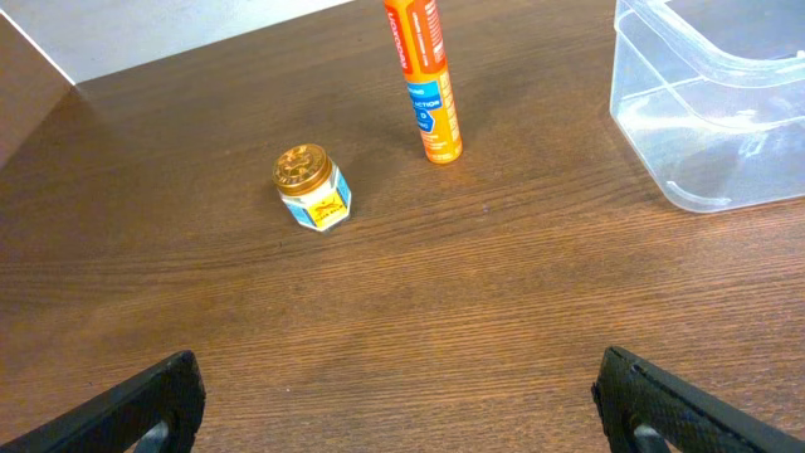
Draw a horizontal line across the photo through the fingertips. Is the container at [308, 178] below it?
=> No.
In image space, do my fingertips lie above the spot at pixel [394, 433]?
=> Yes.
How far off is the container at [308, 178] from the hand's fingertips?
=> About 188 millimetres.
